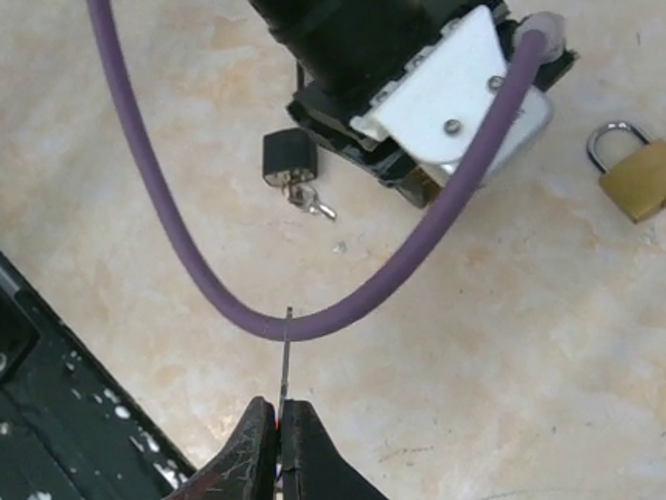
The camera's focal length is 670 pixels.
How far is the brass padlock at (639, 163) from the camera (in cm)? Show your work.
Physical size ~ 3.9 cm
Edge pixels: (608, 195), (663, 140)
Apparent size = sqrt((663 - 608)**2 + (195 - 140)**2) = 78 px
Depth = focal length * physical size / apparent size = 670 * 3.9 / 78 = 33.5 cm
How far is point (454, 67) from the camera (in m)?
0.23
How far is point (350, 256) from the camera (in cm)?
41.6
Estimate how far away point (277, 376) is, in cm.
41.6
